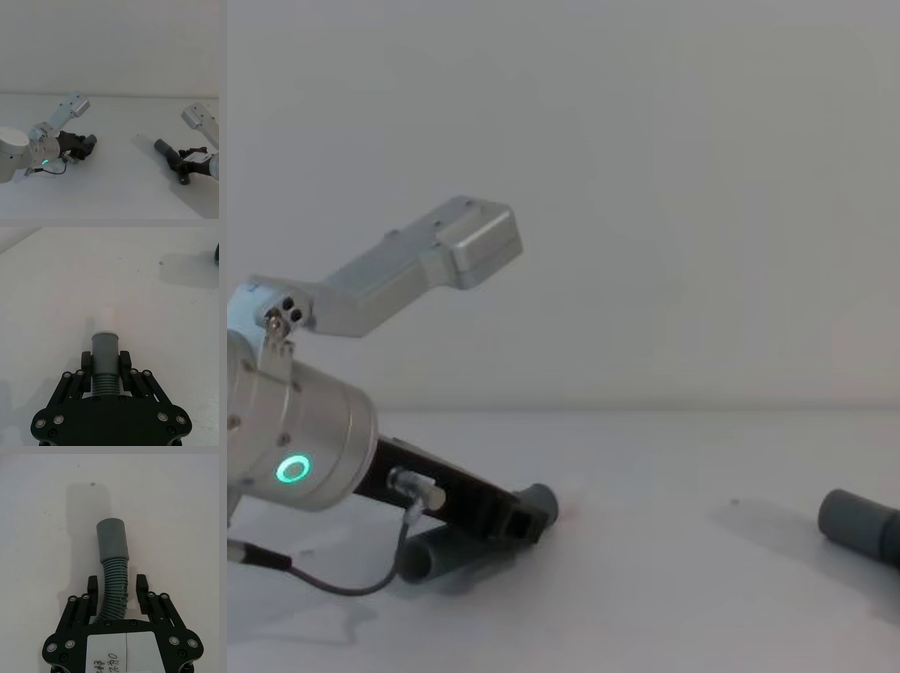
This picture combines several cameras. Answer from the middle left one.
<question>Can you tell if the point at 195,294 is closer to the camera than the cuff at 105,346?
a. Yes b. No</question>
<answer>b</answer>
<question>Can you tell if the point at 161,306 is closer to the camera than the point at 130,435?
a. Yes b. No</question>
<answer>b</answer>
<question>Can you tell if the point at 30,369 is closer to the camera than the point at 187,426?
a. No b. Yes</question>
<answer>a</answer>
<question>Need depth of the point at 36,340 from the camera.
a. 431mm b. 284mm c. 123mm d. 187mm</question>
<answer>d</answer>
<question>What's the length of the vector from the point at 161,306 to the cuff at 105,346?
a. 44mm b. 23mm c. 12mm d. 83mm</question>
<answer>d</answer>
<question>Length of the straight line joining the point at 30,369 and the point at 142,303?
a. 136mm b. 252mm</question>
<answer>a</answer>
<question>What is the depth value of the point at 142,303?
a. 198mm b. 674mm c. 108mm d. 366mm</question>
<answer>a</answer>
